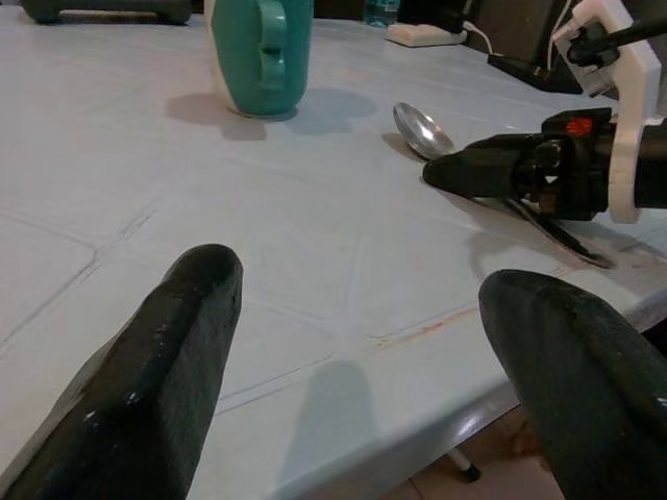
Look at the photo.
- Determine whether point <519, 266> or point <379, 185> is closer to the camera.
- Point <519, 266>.
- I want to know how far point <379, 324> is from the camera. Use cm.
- 17.2cm.
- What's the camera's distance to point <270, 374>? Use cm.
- 14.5cm.
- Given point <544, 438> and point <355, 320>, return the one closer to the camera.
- Point <544, 438>.
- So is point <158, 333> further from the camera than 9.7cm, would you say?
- No.
